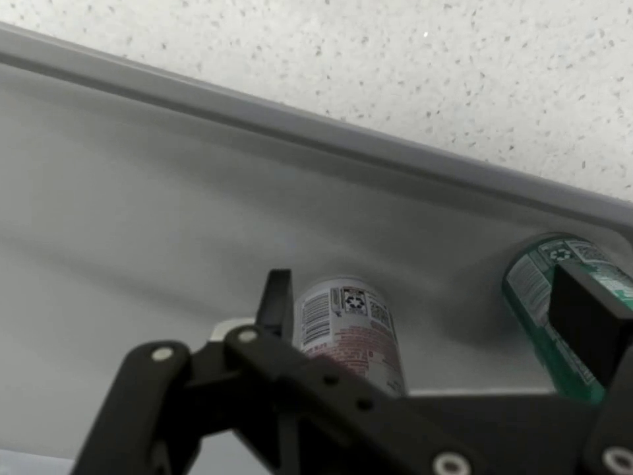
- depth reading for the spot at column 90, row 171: 233 mm
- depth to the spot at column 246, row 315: 277 mm
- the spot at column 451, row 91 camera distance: 217 mm
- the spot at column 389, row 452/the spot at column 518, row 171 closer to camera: The spot at column 389, row 452
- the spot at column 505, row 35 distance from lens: 204 mm
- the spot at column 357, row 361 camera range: 208 mm
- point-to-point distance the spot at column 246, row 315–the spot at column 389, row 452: 212 mm
